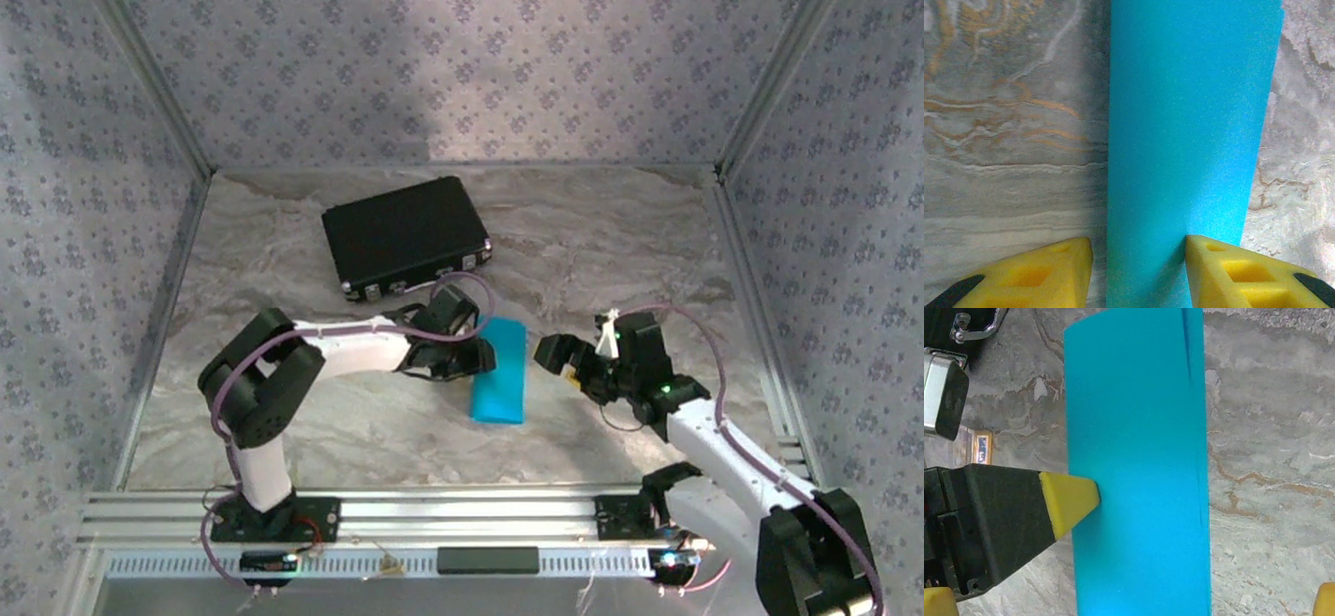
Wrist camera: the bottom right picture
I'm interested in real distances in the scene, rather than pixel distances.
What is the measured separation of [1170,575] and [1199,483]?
52 mm

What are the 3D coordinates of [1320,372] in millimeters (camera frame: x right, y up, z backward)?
(71, 34, -134)

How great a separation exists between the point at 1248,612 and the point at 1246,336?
12.1cm

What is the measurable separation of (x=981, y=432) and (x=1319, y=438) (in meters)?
0.321

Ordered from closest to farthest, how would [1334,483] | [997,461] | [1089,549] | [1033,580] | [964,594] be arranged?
[1334,483]
[964,594]
[1089,549]
[1033,580]
[997,461]

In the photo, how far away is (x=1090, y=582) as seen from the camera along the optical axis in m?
0.232

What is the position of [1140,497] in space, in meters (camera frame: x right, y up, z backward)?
(0.006, -0.020, -0.200)

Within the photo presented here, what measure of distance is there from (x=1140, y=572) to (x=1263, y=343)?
0.132 meters

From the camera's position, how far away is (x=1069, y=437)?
24.4cm

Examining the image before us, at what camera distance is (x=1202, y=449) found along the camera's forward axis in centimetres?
17.5

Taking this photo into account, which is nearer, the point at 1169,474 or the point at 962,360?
the point at 1169,474

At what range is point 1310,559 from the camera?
0.139 metres

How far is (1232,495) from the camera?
164 millimetres

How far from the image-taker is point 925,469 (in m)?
0.183

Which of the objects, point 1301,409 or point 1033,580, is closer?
point 1301,409

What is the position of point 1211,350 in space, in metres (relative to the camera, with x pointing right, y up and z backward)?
(0.038, 0.052, -0.171)

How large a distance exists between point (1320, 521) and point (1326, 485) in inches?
0.55

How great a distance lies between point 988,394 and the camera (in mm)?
380

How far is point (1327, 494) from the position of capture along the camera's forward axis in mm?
134

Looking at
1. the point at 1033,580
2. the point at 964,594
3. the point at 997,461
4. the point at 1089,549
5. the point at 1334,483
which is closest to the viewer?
the point at 1334,483

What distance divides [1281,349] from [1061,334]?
17.2cm

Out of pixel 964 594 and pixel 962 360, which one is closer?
pixel 964 594

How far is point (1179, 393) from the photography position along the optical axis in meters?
0.182
